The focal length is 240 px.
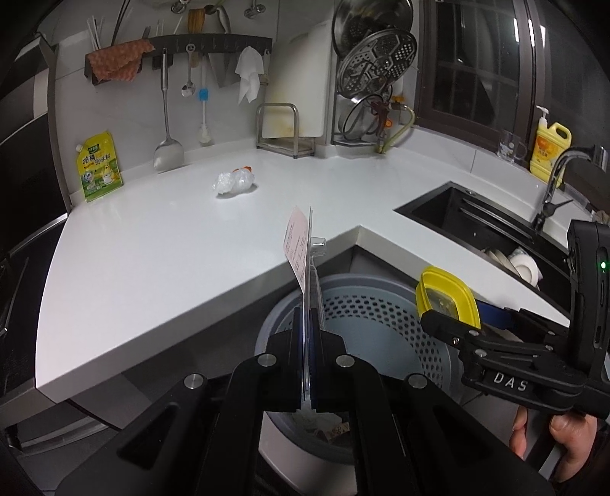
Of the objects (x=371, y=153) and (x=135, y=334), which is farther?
(x=371, y=153)

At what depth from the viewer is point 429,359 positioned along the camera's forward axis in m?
0.30

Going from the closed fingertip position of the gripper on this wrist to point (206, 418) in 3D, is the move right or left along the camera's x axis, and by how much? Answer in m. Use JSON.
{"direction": "left", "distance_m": 0.032}

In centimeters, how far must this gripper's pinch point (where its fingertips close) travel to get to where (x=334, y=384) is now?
6.1

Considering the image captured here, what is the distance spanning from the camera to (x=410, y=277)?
332 mm

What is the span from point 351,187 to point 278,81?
47.3 centimetres

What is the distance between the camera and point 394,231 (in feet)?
1.11

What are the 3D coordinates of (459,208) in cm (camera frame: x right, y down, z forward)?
(48.1, -14.5, 60.2)

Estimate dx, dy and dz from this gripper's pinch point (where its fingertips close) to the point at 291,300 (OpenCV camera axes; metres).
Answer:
(-0.017, 0.025, 0.178)

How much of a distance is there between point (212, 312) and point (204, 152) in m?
0.63

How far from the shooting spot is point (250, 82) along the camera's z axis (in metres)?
0.55

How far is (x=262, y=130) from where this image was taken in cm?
72.8

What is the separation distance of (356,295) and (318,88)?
1.761ft

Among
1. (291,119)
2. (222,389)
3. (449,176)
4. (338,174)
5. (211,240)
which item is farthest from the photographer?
(449,176)

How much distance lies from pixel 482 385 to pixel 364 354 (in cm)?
36.1

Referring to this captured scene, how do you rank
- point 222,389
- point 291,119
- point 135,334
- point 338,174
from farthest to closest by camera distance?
point 291,119, point 338,174, point 135,334, point 222,389

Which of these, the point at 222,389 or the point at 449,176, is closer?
the point at 222,389

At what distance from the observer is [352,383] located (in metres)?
0.07

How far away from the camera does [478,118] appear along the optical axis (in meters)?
0.66

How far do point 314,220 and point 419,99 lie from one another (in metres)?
0.86

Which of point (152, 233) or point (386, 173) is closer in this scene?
point (152, 233)

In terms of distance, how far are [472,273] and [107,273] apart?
1.619 ft

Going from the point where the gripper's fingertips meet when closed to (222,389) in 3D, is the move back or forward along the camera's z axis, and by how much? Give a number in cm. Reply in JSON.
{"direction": "back", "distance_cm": 6.1}

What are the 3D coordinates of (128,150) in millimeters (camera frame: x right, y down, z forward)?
(-509, -302, 482)

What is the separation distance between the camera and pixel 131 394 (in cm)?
19.7

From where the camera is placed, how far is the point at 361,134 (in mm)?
707

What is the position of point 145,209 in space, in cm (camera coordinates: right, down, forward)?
(-31.3, -9.1, 37.4)
